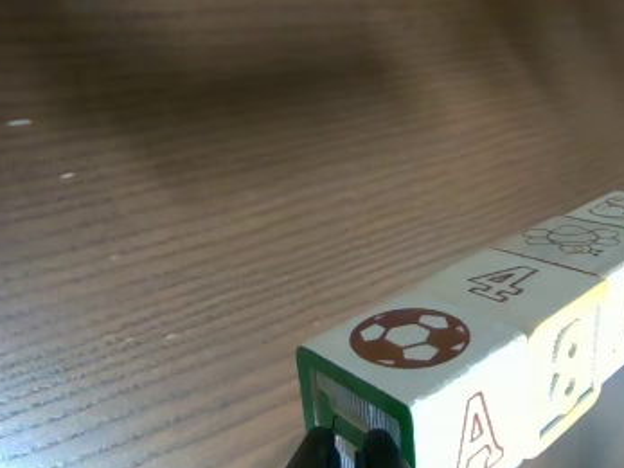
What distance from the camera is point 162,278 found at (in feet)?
0.613

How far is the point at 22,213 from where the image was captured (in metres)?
0.161

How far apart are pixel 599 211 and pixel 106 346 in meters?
0.146

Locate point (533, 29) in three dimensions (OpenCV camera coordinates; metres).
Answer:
(0.117, -0.108, 0.303)

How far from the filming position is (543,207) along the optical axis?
32.3cm

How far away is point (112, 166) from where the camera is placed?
17.5cm

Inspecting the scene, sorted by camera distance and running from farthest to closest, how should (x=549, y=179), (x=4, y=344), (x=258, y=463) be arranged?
(x=549, y=179) → (x=258, y=463) → (x=4, y=344)

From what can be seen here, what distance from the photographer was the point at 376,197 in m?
0.242

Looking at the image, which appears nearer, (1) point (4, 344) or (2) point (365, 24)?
(1) point (4, 344)

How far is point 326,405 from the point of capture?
0.330 ft

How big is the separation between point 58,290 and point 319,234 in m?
0.094

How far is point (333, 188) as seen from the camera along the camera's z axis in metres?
0.227

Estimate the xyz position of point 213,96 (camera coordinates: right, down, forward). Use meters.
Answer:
(-0.032, -0.044, 0.193)

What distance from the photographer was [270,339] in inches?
8.43

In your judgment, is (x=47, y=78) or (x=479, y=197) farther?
(x=479, y=197)

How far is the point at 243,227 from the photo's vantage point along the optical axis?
0.668ft

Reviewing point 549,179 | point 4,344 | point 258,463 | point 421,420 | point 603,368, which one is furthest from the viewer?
point 549,179

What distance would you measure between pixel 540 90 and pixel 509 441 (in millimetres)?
254

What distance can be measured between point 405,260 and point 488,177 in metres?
0.070

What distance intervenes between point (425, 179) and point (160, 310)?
0.431ft

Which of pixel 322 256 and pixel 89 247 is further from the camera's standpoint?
pixel 322 256

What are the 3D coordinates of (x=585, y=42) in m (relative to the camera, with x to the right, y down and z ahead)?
(0.162, -0.113, 0.337)

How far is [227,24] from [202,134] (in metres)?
0.037
